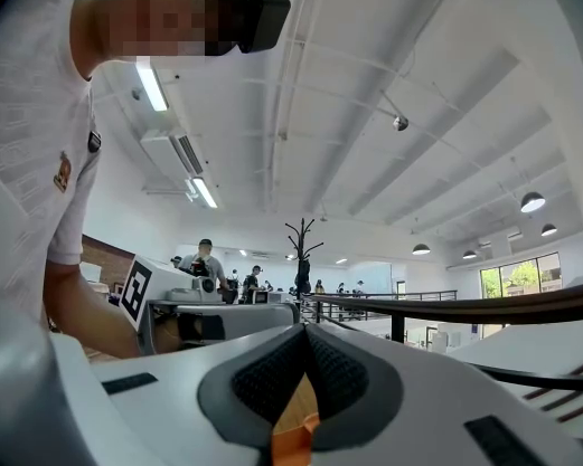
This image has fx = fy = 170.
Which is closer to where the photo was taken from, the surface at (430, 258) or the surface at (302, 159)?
The surface at (302, 159).
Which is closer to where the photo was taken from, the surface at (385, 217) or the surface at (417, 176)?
The surface at (417, 176).
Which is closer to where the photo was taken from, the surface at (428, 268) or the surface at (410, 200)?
The surface at (410, 200).
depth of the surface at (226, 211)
5.98 meters.
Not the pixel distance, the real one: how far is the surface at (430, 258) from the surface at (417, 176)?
4.45 meters.
